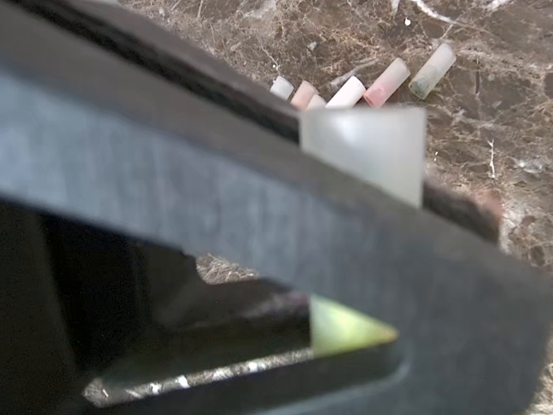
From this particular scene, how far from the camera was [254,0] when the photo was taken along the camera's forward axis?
37.4 cm

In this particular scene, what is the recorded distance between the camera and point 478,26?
0.246 metres

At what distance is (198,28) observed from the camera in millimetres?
403

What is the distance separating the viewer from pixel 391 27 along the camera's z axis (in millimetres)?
284

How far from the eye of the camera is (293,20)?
13.39 inches

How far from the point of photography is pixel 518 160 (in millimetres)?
205

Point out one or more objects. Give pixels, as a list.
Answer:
- translucent pen cap (366, 154)

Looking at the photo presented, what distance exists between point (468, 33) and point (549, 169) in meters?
0.114

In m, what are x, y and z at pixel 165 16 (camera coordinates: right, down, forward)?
(-0.112, -0.191, 0.436)

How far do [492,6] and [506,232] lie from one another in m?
0.161

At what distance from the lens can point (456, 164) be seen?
0.226m

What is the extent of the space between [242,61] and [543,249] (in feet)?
0.952

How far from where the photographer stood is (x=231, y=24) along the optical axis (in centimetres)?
38.0

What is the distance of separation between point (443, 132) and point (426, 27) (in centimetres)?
8.8

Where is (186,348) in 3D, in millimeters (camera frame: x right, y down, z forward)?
(-17, 27, 80)
